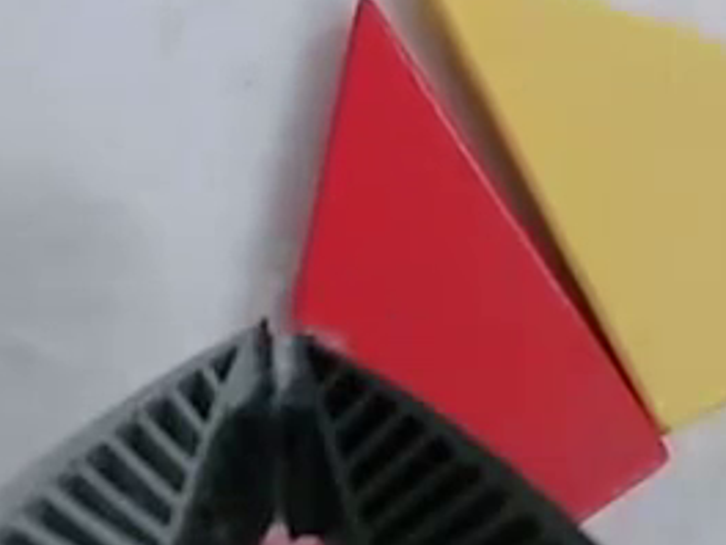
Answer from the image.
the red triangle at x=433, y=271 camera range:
151 mm.
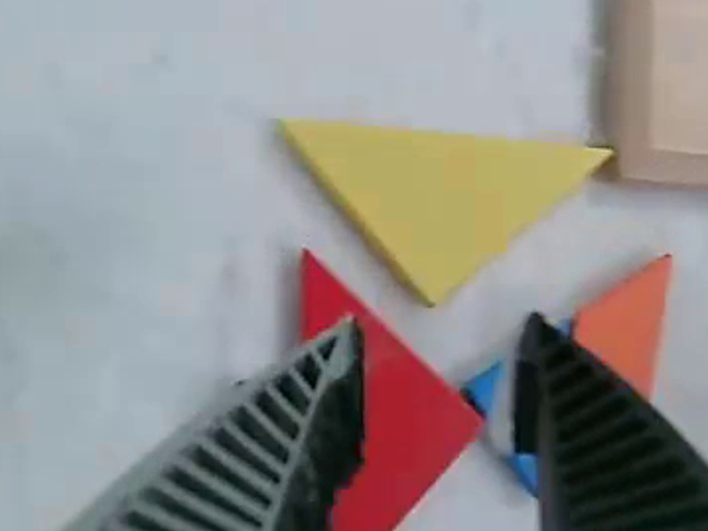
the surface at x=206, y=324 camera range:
246 mm.
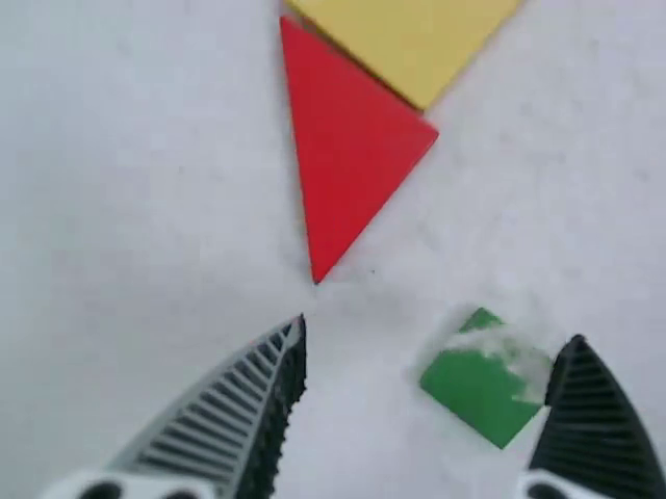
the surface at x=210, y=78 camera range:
171 mm.
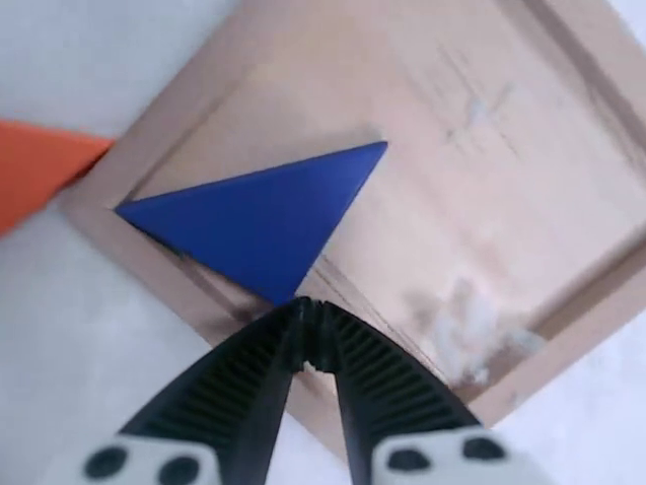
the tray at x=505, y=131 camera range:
114 mm.
